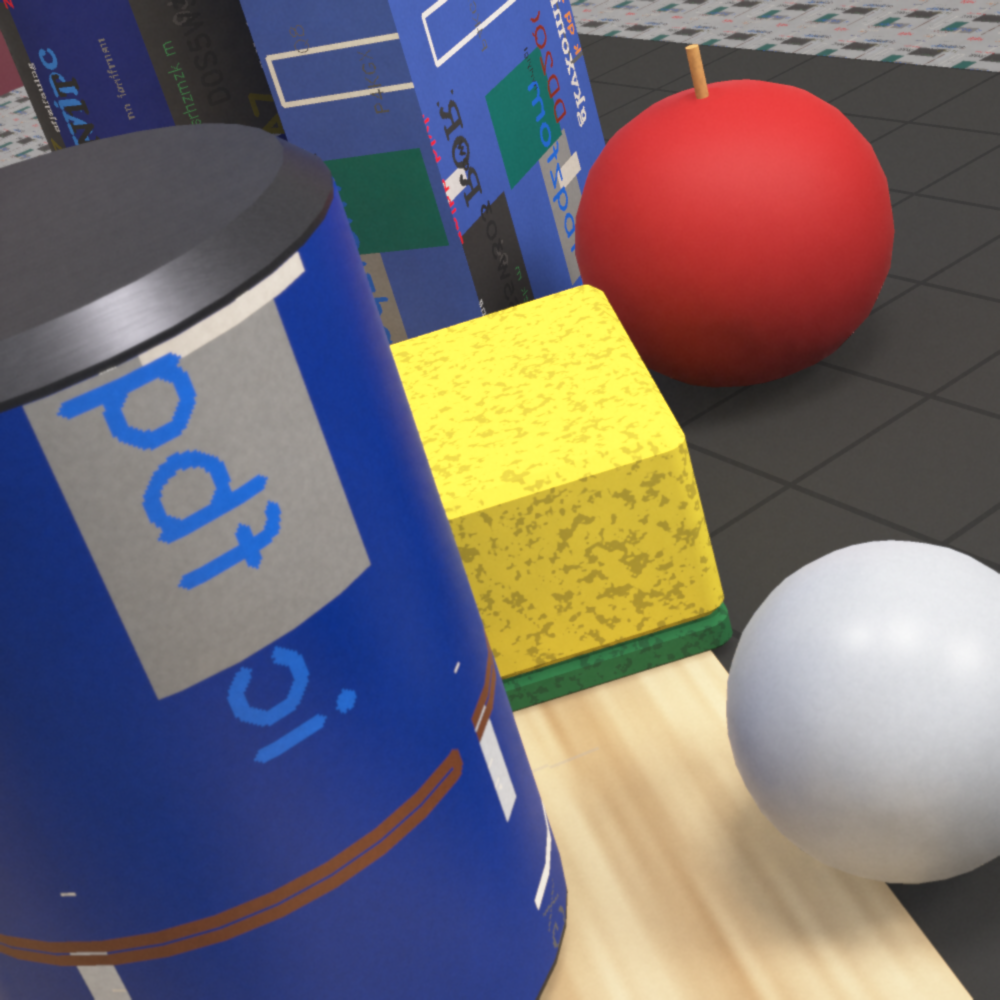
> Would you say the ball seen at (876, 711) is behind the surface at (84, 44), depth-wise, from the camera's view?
no
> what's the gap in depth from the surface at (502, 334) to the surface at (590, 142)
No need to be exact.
111 mm
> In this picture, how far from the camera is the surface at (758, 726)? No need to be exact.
199 mm
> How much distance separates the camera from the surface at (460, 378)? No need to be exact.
286 mm
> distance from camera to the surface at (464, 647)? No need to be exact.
193 mm
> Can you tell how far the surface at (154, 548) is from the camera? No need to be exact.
156 mm
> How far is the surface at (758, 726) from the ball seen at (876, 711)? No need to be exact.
16 mm
